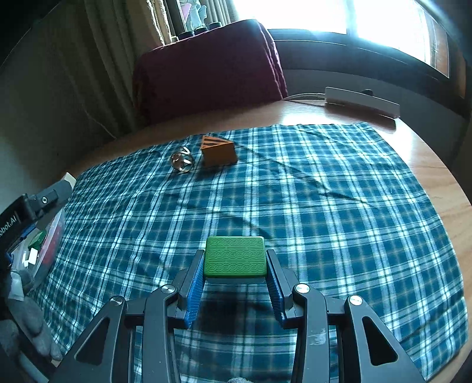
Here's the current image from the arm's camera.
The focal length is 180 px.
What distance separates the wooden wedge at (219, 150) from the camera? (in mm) 213 mm
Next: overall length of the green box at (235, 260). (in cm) 3.6 cm
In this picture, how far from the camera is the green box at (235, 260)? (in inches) 3.9 in
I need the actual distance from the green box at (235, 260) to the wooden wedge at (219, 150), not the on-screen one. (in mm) 151 mm
